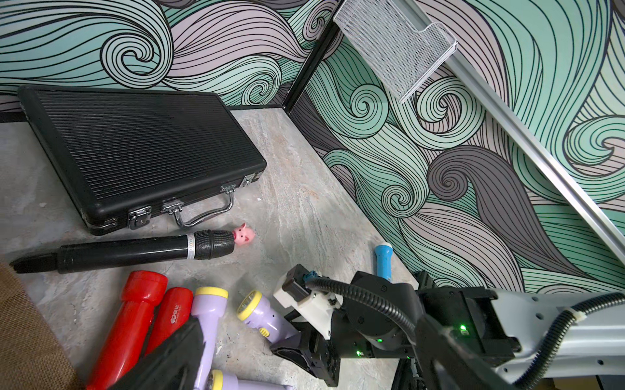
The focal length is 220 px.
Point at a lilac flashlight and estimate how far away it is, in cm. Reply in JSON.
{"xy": [257, 314], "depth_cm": 31.0}
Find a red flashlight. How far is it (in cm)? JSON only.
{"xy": [146, 285], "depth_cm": 27.2}
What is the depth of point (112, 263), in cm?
27.8
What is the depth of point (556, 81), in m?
0.454
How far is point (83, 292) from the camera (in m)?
0.264
